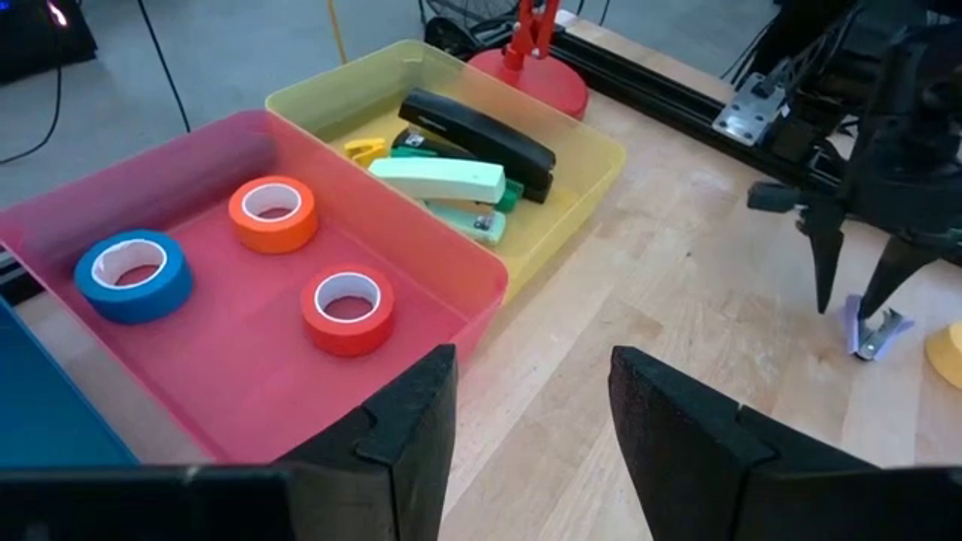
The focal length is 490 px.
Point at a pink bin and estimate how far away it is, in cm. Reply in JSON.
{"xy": [256, 391], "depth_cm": 30.4}
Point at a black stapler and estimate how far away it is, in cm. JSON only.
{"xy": [466, 126], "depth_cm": 42.6}
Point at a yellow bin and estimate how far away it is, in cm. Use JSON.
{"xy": [341, 104], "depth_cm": 45.8}
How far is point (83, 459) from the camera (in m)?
0.26
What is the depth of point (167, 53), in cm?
226.2
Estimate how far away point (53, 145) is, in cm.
178.5
